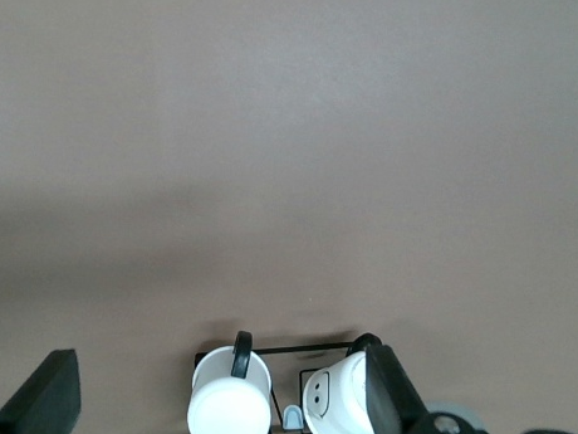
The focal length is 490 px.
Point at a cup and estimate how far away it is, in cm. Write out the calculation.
Position in the image: (231, 383)
Edges: (191, 395), (269, 395)
Size in pixels = 269 - 191 = 78 px
Real size ≈ 8.3 cm
Distance = focal length · real size / size in pixels = 490 · 8.3 / 78 = 52.1 cm
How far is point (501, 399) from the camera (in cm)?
67.0
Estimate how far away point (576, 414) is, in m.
0.676
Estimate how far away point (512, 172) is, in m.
0.627
